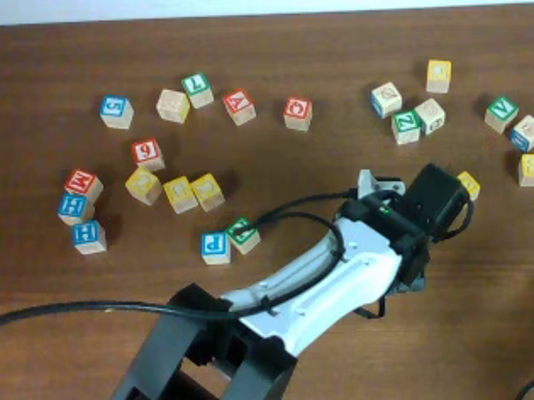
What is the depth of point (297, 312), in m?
0.532
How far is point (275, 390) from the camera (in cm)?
47.8
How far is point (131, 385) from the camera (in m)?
0.504
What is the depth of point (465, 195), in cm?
75.3
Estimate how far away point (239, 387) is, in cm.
48.2
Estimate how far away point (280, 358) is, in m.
0.487
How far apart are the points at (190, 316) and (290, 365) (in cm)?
7.2
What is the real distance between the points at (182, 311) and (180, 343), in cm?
2.1
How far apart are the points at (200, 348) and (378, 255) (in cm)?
16.2
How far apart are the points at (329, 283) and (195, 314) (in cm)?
11.3
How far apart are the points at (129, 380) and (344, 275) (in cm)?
17.2
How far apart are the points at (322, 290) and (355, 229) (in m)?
0.088
